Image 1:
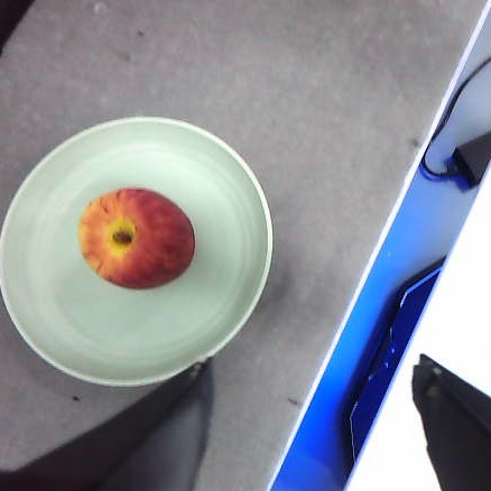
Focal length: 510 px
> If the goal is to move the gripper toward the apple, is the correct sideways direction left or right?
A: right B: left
B: left
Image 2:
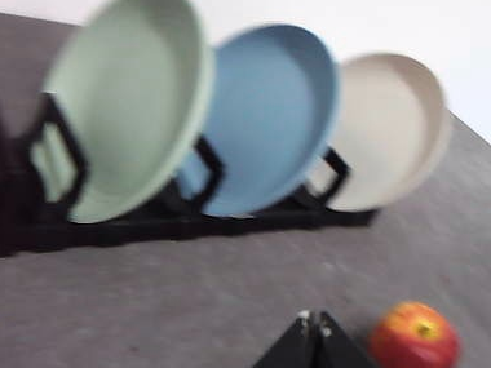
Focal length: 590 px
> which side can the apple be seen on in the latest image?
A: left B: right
B: right
